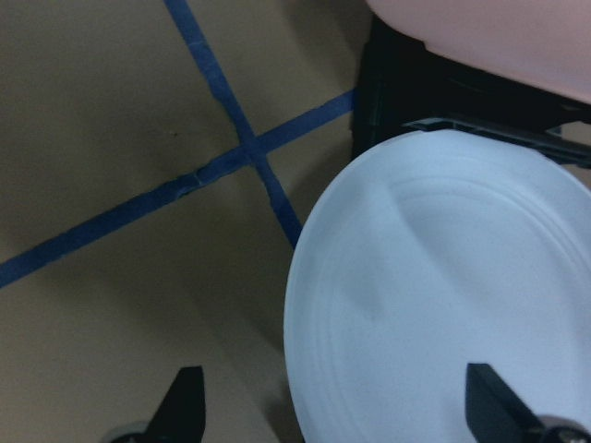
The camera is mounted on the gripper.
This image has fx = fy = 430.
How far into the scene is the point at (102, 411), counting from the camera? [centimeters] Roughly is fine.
21

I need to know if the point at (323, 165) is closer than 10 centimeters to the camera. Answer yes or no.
No

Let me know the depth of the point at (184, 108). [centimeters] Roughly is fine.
21

